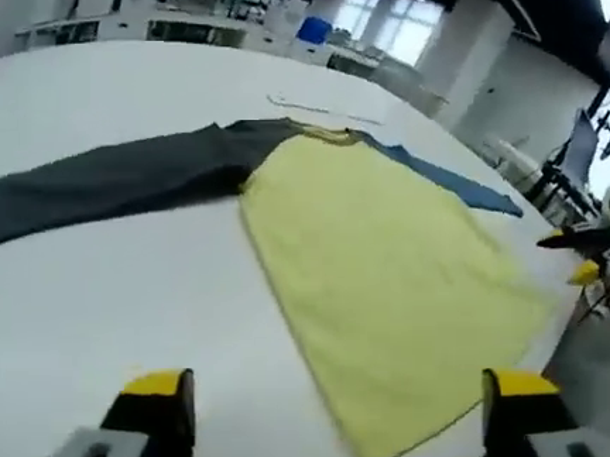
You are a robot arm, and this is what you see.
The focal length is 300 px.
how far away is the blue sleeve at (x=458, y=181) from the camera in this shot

Around 0.545 meters.

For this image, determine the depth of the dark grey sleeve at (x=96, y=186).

Around 0.223 meters.

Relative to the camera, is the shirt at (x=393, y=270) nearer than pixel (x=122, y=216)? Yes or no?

No.

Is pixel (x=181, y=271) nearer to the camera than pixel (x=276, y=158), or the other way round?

Pixel (x=181, y=271).

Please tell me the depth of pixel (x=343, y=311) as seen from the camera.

Around 0.211 meters.

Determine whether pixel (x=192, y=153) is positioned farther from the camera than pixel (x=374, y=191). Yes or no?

No.

